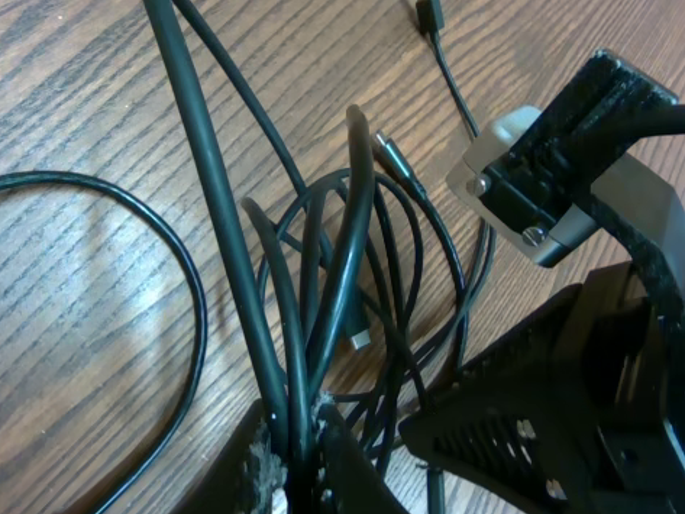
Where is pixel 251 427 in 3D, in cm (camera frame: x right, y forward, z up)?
(-1.5, 7.7, -2.9)

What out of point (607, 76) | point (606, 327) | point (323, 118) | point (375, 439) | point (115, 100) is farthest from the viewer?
point (323, 118)

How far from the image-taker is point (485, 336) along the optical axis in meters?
0.272

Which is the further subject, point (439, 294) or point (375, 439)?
point (439, 294)

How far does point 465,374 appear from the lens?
18.6cm

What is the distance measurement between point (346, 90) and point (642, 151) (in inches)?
10.24

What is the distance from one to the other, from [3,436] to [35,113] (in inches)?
4.84

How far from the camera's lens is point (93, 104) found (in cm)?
18.9

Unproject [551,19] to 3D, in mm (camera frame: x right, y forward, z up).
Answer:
(152, 357, 174)

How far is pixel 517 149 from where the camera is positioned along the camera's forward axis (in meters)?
0.125

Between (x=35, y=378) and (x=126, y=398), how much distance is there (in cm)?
3.3

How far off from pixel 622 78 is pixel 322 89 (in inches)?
6.14

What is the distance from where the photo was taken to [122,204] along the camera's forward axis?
18.8 cm

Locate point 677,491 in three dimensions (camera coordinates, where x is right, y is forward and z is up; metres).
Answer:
(0.078, 0.117, -0.055)

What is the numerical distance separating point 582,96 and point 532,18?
0.269m

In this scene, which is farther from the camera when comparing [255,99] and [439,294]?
[439,294]

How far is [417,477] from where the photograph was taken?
0.768 feet

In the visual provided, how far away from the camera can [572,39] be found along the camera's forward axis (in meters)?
0.366

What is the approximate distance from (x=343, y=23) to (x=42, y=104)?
0.162 m

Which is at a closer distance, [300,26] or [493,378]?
[493,378]

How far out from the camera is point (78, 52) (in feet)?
0.621

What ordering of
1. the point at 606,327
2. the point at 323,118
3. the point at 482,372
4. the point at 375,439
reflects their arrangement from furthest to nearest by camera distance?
the point at 323,118 → the point at 375,439 → the point at 482,372 → the point at 606,327

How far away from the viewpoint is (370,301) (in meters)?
0.224
